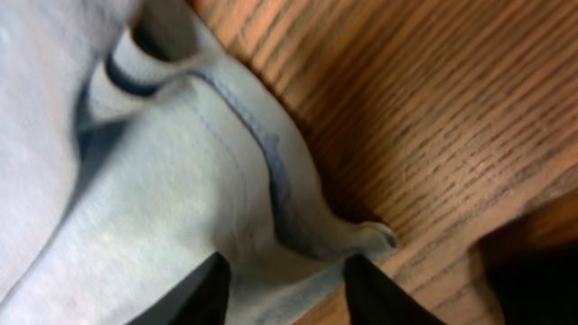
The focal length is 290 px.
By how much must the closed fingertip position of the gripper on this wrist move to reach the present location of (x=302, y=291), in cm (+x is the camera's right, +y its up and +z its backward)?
(0.6, -0.9, -0.3)

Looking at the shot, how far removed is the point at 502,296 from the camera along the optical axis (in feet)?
0.277

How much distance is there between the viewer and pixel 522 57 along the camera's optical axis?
0.221 ft

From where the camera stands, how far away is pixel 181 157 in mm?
87

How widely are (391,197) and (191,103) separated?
0.208 ft

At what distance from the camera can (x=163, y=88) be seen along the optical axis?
82 mm

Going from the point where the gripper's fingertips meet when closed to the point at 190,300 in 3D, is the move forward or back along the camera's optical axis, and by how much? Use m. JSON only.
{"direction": "back", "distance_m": 0.032}

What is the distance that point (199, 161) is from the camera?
0.086 m

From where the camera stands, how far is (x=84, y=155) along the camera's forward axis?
9.4 cm

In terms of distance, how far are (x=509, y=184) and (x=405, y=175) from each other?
2.8 cm

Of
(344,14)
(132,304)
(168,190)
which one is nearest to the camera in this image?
(344,14)

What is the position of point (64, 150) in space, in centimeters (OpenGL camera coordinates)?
(-7.3, 0.4, -9.5)

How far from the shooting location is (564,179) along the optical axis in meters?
0.076

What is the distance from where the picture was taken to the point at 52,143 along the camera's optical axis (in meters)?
0.096

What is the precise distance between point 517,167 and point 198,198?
0.090 meters

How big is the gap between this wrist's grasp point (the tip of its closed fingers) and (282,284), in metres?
0.007

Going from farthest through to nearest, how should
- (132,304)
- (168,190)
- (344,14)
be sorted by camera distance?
(132,304) → (168,190) → (344,14)

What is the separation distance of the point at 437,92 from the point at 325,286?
0.222ft

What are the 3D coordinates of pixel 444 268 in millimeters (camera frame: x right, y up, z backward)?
(50, -34, -92)

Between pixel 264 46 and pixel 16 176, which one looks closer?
pixel 264 46

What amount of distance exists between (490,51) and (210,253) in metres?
0.097

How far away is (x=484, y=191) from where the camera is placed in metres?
0.081

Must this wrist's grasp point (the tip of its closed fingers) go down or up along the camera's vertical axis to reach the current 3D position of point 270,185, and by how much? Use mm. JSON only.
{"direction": "up", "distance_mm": 28}

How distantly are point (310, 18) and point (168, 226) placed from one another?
78mm

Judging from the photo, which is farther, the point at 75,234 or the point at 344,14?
the point at 75,234

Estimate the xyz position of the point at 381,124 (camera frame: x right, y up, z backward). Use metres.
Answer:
(0.025, 0.010, -0.078)

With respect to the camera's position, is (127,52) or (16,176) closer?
(127,52)
